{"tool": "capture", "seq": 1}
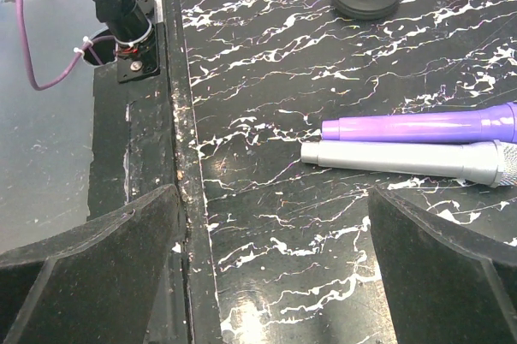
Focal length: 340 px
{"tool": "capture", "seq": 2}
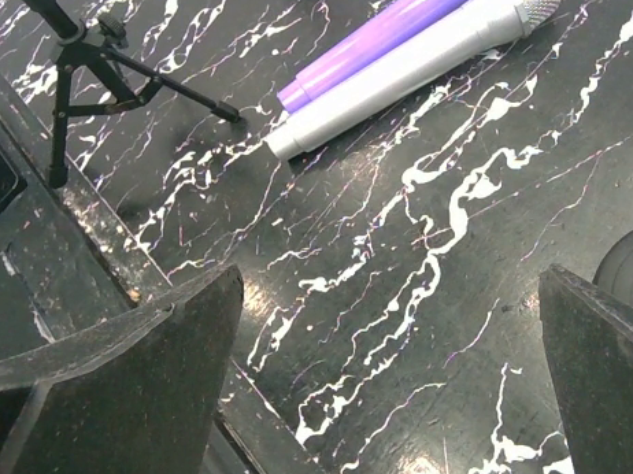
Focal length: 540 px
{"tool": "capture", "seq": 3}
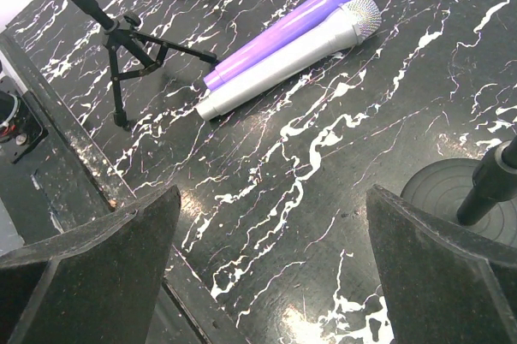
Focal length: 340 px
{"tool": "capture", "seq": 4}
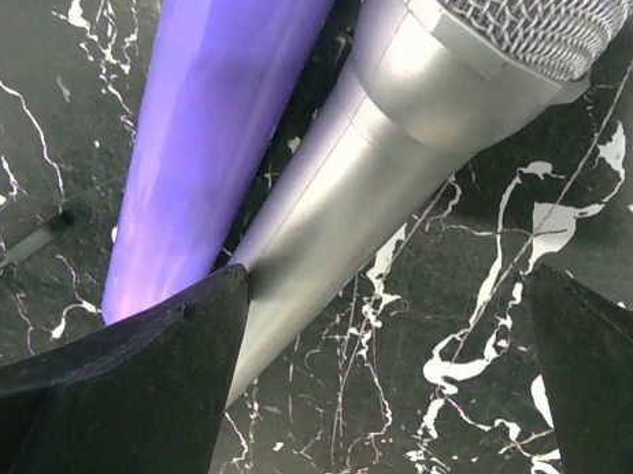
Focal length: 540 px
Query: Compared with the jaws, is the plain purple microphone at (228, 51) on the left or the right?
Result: left
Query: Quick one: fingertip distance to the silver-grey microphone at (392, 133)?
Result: about 2.0 in
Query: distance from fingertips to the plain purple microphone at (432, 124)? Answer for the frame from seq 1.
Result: about 11.4 in
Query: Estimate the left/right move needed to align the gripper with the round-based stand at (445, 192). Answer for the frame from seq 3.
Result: 5.9 in to the right
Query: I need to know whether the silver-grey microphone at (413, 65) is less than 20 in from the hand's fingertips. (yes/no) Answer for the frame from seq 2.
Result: yes
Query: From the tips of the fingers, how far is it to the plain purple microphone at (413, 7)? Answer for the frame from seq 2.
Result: about 11.9 in
